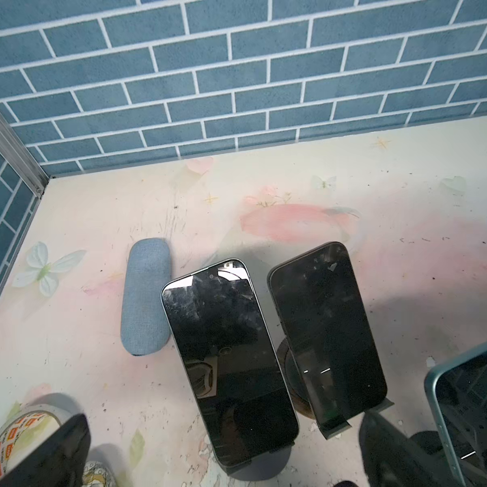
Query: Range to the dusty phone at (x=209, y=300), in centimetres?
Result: 21
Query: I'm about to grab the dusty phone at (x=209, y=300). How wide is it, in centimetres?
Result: 7
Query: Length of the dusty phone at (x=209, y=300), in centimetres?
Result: 14
